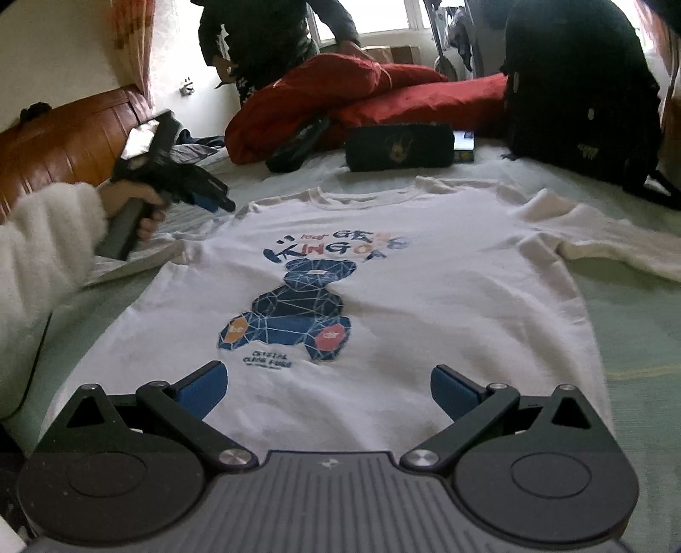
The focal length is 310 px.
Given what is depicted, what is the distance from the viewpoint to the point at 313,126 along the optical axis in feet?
2.37

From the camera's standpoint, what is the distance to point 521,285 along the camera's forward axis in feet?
0.66

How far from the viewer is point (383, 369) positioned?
17.9 centimetres

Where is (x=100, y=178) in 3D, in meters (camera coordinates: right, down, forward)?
(-1.059, -0.526, 1.127)

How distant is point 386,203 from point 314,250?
122 millimetres

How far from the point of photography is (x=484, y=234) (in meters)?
0.27

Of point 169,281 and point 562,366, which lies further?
point 169,281

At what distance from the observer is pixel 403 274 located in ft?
0.81

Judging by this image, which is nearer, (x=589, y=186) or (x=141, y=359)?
(x=141, y=359)

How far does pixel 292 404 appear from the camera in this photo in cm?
17.0

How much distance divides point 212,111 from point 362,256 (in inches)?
94.50

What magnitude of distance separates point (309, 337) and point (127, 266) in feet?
1.06

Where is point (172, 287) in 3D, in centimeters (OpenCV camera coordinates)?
(-16.9, -0.5, 31.5)

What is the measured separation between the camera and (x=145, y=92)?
131.7 centimetres

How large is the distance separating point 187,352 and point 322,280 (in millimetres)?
123

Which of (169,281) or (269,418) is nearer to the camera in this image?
(269,418)

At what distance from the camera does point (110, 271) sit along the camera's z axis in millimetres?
389

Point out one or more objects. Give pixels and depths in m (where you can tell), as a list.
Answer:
- wooden headboard (72, 141)
- fluffy white sleeve (46, 264)
- black backpack (574, 93)
- white T-shirt (425, 297): 0.218 m
- dark pouch (398, 146): 0.511 m
- collar (362, 197): 0.417 m
